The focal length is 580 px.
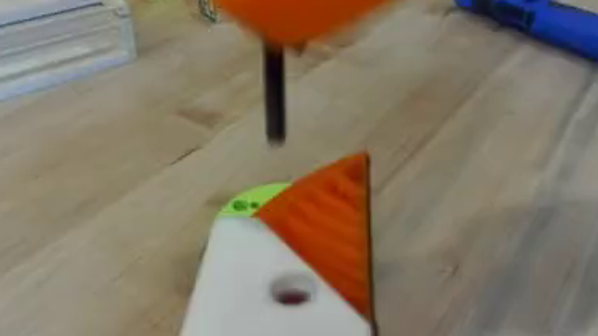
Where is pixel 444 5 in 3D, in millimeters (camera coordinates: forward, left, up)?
(674, -174, 194)

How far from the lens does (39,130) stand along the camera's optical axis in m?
0.457

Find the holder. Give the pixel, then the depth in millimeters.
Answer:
[247, 317], 109 millimeters

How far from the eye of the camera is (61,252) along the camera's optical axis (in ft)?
1.208

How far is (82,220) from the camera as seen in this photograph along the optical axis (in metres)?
0.389

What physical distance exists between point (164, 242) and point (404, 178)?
6.85 inches

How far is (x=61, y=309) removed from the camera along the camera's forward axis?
1.107 ft

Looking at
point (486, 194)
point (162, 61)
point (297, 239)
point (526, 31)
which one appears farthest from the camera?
point (526, 31)

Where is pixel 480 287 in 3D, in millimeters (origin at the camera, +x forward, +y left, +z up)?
(354, -112, -74)

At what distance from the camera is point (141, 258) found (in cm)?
36.6

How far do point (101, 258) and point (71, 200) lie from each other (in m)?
0.058

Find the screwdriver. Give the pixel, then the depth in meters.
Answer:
(544, 18), 0.593 meters

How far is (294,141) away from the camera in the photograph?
0.459 meters

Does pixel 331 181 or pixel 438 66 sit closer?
pixel 331 181

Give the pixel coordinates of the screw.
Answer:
(276, 93)

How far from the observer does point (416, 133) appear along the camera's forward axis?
475 millimetres

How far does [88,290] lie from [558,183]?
1.094ft

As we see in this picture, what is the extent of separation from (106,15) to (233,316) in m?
0.459

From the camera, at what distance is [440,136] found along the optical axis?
0.472m

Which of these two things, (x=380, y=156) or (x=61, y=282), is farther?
(x=380, y=156)
